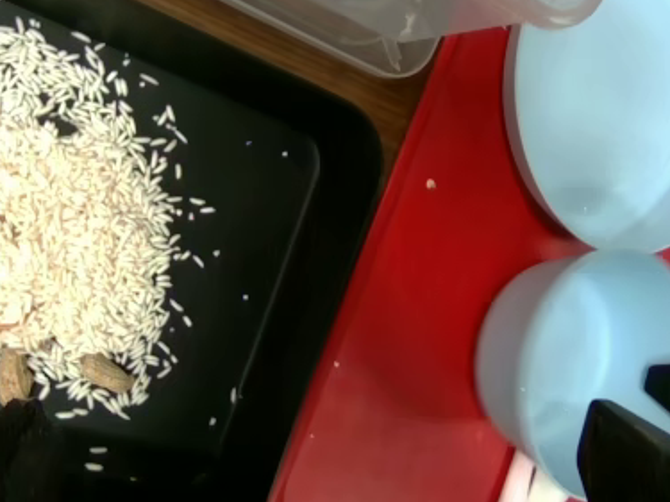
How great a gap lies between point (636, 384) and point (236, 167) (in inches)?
9.47

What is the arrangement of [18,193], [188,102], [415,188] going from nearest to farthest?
[18,193]
[188,102]
[415,188]

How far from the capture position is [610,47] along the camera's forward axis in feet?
1.043

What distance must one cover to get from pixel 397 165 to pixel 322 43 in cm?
6.4

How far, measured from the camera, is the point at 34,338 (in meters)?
0.217

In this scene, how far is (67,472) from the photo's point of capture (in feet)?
0.764

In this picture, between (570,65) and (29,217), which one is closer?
(29,217)

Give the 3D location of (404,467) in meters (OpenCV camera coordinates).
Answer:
(0.036, 0.111, 0.304)

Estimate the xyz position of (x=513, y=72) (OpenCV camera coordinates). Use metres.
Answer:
(0.087, -0.088, 0.282)

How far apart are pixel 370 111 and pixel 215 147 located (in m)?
0.076

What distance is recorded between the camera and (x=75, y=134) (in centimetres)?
21.3

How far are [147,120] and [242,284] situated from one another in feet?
0.258

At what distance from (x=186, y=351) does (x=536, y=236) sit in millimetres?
194

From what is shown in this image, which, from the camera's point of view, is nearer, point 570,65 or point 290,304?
point 290,304

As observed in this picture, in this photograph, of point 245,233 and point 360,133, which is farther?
point 245,233

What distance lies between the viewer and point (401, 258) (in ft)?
0.931

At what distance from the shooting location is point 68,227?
0.709 feet

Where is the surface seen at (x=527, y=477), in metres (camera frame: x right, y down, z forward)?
(0.109, 0.129, 0.336)

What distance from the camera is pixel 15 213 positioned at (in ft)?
0.679

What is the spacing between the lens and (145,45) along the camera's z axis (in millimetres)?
206

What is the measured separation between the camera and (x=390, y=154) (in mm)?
274

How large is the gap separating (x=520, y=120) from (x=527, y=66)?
0.108ft

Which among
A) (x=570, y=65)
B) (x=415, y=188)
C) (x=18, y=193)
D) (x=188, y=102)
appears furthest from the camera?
(x=570, y=65)
